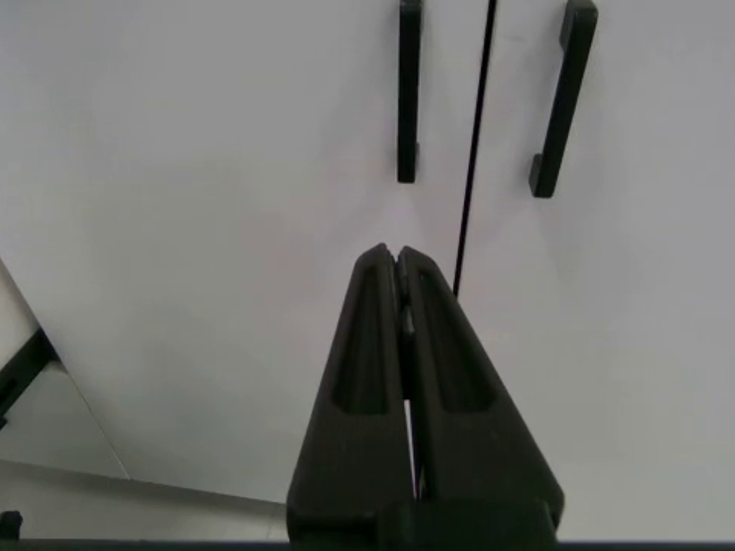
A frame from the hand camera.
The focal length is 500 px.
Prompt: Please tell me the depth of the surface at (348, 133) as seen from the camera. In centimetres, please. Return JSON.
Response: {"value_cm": 31.3}

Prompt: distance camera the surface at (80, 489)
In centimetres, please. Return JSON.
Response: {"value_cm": 69.7}

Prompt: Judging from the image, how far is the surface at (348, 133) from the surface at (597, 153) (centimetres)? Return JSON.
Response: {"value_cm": 15.3}

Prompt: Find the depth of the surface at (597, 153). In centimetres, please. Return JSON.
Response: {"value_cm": 30.3}

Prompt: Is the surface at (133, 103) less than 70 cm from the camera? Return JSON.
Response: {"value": true}

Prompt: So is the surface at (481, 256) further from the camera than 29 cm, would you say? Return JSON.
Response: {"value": true}

